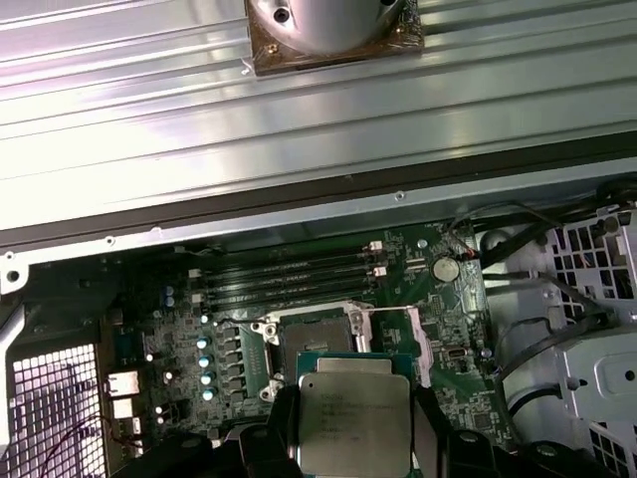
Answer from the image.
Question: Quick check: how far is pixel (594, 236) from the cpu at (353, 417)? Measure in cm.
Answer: The straight-line distance between pixel (594, 236) and the cpu at (353, 417) is 23.0 cm.

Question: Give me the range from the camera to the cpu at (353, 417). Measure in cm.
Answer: From the viewpoint of this photo, the cpu at (353, 417) is 14.8 cm away.

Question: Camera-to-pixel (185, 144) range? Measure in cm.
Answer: The estimated depth of pixel (185, 144) from the camera is 36.6 cm.

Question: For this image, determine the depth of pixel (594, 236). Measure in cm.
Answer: Pixel (594, 236) lies at roughly 27.2 cm from the camera.

